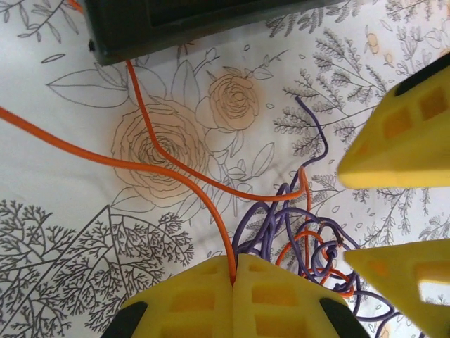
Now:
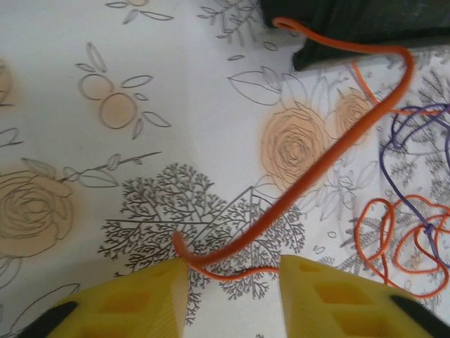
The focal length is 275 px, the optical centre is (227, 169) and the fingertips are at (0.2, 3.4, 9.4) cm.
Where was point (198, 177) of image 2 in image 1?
[26, 211]
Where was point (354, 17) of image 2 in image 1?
out of view
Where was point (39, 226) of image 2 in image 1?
out of view
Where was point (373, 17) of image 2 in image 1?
out of view
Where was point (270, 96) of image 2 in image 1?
[113, 96]
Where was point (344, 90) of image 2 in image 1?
[215, 71]
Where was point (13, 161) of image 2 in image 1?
out of view
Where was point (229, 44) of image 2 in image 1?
[39, 43]
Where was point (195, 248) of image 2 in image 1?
[40, 293]
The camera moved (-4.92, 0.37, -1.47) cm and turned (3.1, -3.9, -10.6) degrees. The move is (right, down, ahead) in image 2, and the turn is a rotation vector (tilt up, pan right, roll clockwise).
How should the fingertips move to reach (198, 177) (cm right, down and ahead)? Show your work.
Match in image 1: (26, 211)
Lens distortion: small
Without the rotation = (26, 211) rotated by (-3.1, 3.9, 10.6) degrees = (47, 189)
Shift in x = 47 − 198 = -151 px
Pixels from centre = 47 − 227 = -180 px
Depth = (focal length × move right − pixels from centre × move ahead) ÷ shift = (275 × (-4.92) − (-180) × (-1.47)) ÷ (-151) = (-1353 − 264.6) ÷ (-151) = -1617.6 ÷ (-151) = 10.7 cm
Right of the camera = (x − centre x) × depth ÷ focal length = (198 − 227) × 10.7 ÷ 275 = -1.1 cm
Down from the camera = (y − centre y) × depth ÷ focal length = (177 − 169) × 10.7 ÷ 275 = 0.3 cm
Offset = (right, down, depth) − fingertips = (-1.1, 0.3, 10.7) − (0.2, 3.4, 9.4) = (-1.3, -3.1, 1.3) cm
If I closed now, would that point be between the fingertips? no
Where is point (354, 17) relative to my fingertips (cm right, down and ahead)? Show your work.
Match in image 1: out of view, so can't triangulate
Depth ≈ 8.8 cm
Right of the camera = (x − centre x) × depth ÷ focal length = (354 − 227) × 8.8 ÷ 275 = 4.1 cm
Down from the camera = (y − centre y) × depth ÷ focal length = (17 − 169) × 8.8 ÷ 275 = -4.9 cm
Offset = (right, down, depth) − fingertips = (4.1, -4.9, 8.8) − (0.2, 3.4, 9.4) = (3.9, -8.3, -0.6) cm
If I closed now, would that point be between the fingertips? no
